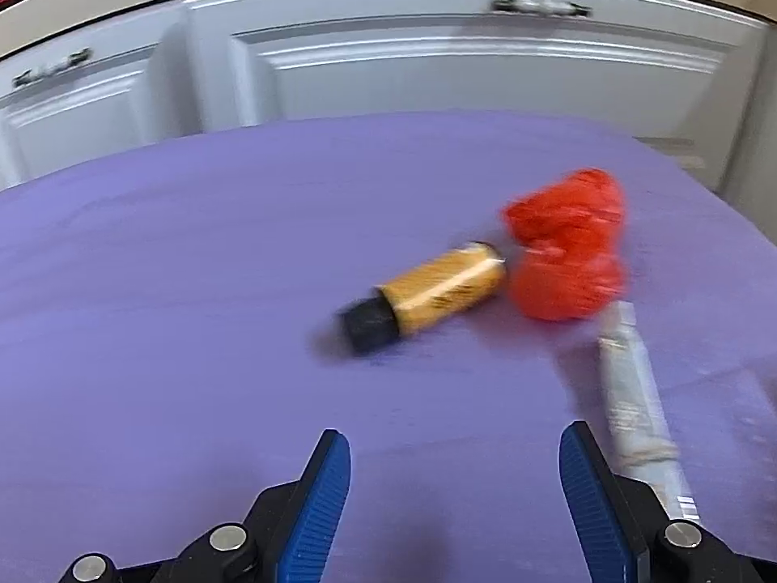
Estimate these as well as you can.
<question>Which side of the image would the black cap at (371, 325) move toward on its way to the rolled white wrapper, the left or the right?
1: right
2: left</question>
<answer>1</answer>
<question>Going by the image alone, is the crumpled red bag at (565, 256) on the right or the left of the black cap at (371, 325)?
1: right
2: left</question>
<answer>1</answer>
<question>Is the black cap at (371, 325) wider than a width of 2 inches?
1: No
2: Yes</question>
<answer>1</answer>
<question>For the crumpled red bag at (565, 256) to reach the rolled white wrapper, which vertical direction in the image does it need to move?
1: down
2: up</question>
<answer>1</answer>
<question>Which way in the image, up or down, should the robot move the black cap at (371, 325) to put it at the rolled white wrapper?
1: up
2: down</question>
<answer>2</answer>
